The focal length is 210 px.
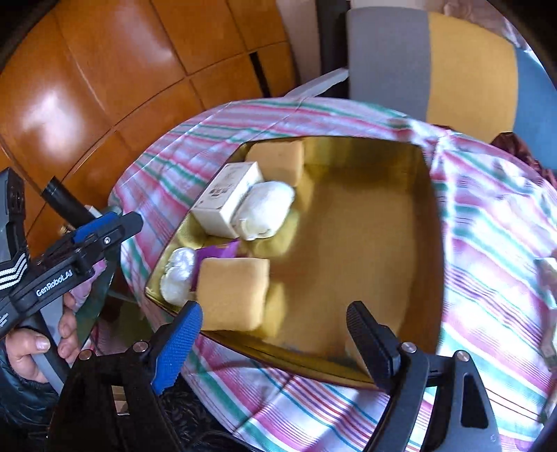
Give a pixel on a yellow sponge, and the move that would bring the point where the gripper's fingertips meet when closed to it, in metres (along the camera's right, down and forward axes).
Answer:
(233, 296), offset (-0.034, 0.007, 0.040)

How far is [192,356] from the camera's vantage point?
197mm

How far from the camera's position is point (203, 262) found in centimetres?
18.1

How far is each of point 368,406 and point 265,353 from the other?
109mm

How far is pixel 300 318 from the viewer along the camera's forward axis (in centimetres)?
19.6

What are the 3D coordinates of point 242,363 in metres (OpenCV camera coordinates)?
(-0.030, 0.116, 0.179)

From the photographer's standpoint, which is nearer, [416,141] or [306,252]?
[306,252]

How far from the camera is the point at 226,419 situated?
151mm

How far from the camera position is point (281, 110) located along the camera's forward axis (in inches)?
18.63

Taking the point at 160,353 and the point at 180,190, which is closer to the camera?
the point at 160,353

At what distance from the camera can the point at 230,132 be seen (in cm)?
48.0

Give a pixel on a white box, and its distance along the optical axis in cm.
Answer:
(228, 198), 23.8 cm

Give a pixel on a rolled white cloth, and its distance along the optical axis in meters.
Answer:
(265, 210), 0.228 meters

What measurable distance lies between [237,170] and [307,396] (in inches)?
10.68

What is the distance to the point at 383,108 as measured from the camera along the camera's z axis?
0.352 metres

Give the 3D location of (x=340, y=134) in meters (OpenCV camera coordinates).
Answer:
(0.125, -0.202, 0.349)

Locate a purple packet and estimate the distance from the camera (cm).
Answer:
(218, 251), 22.1 cm

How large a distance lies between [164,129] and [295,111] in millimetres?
608

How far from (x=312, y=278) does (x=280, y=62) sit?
1.324 m

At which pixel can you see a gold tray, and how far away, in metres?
[432,195], 0.174 metres

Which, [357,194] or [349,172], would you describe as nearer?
[357,194]

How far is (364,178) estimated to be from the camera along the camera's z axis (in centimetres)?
27.0
